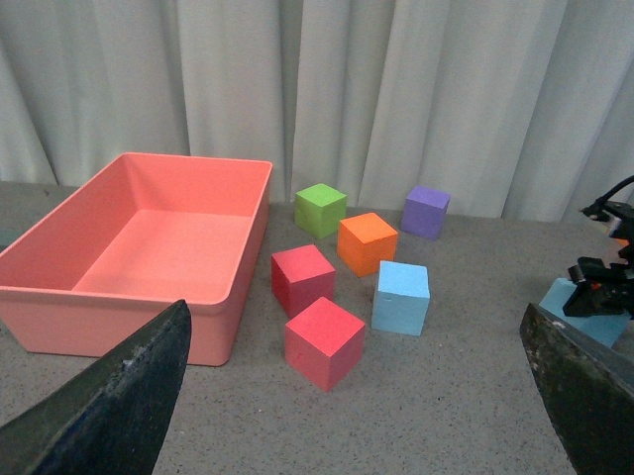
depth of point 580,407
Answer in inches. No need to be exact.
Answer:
3 in
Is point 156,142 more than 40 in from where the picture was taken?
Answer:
No
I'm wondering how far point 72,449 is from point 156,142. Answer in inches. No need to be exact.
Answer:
28 in
